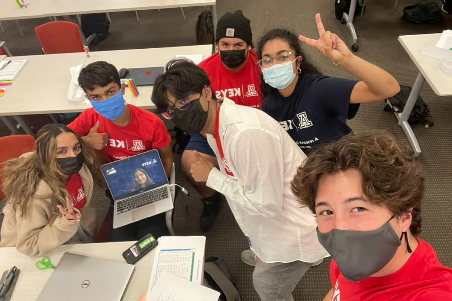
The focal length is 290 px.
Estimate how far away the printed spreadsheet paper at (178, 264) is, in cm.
135.5
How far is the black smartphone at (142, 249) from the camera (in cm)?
140.8
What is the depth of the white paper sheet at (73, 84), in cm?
240.4
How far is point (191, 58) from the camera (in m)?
2.545
